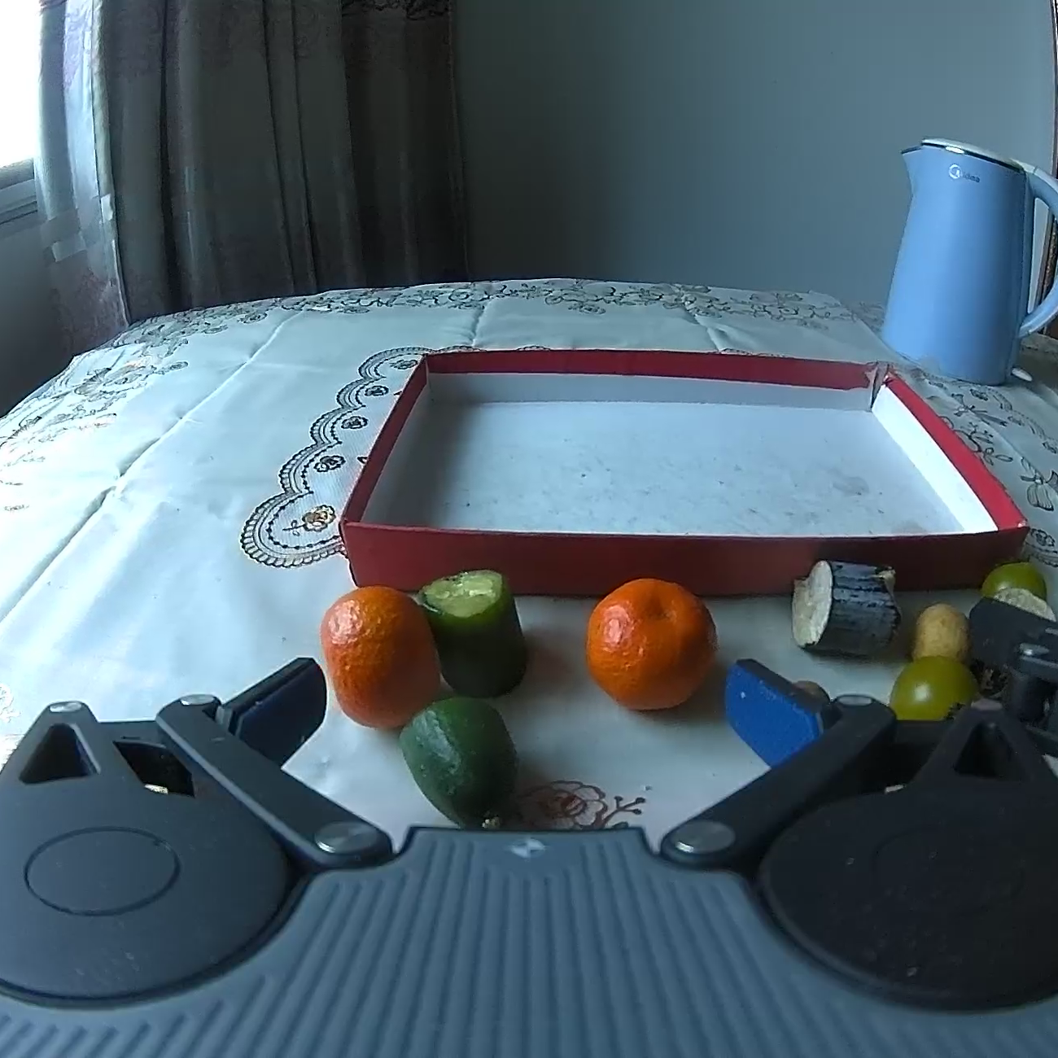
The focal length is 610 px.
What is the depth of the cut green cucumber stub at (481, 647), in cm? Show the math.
Physical size ≈ 4.5 cm
Endpoints: (457, 574), (498, 696)
Size in the image = √((498 - 457)² + (696 - 574)²) = 129 px
Distance = focal length × physical size / size in the image = 610 × 4.5 / 129 = 21.3 cm
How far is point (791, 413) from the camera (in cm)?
37.1
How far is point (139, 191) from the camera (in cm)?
60.7
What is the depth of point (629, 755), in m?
0.180
